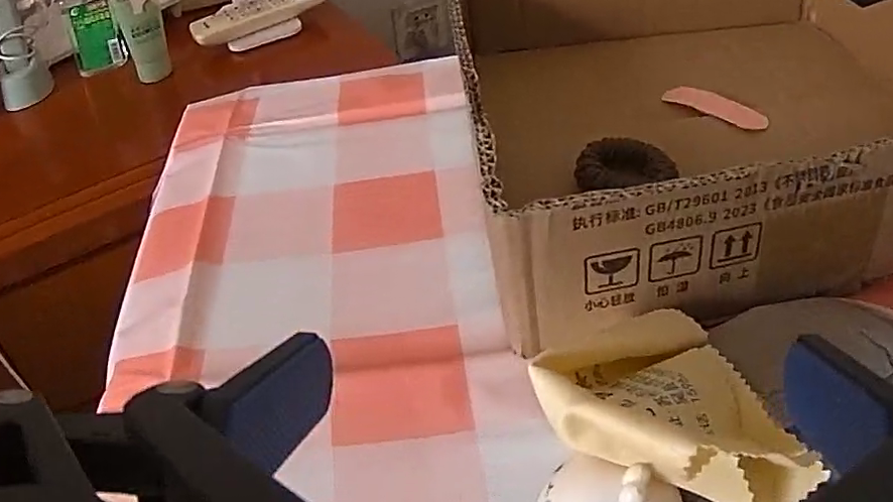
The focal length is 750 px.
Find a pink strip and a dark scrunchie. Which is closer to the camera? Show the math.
Pink strip: pixel (715, 106), depth: about 40.9 cm
Dark scrunchie: pixel (624, 164), depth: about 35.0 cm
Comparison: 35.0 < 40.9
Closer: dark scrunchie
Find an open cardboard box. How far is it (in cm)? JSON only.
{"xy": [770, 225], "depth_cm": 27.7}
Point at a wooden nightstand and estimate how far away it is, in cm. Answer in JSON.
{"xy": [95, 134], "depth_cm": 55.3}
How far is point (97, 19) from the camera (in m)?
0.609
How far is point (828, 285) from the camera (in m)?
0.307
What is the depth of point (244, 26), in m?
0.662
